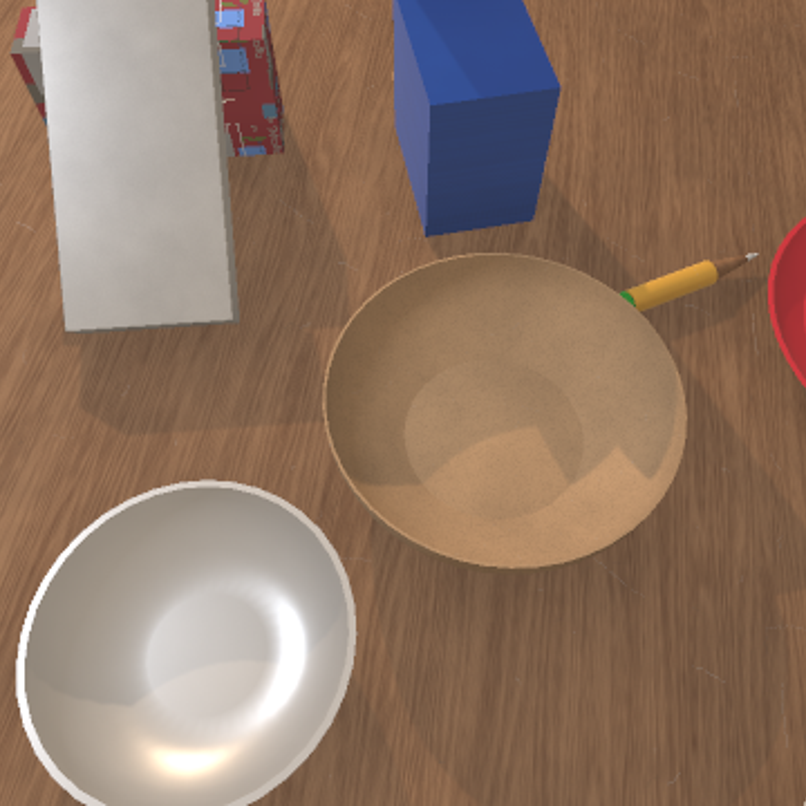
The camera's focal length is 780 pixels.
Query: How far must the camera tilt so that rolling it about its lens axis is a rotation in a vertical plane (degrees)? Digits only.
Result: 61
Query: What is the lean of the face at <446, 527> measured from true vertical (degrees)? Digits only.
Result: 61
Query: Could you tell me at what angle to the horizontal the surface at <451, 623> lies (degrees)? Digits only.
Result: 0
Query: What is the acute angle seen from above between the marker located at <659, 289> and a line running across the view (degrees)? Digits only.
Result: 24
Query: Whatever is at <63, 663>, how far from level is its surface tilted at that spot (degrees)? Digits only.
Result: 52
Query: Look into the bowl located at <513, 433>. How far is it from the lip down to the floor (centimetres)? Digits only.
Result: 4.2
